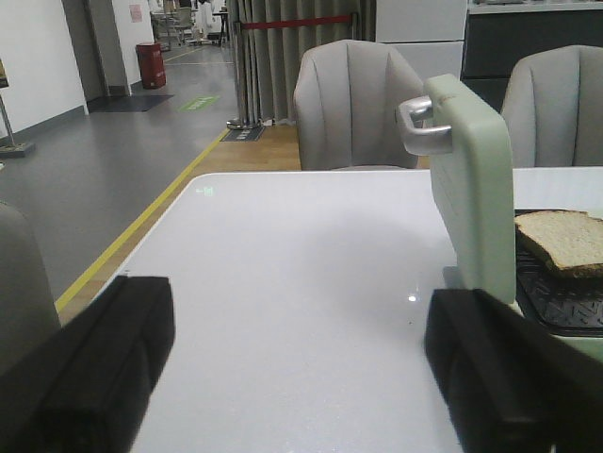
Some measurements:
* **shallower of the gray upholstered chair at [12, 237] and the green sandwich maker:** The green sandwich maker
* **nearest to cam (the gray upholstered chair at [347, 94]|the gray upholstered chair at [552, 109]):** The gray upholstered chair at [552, 109]
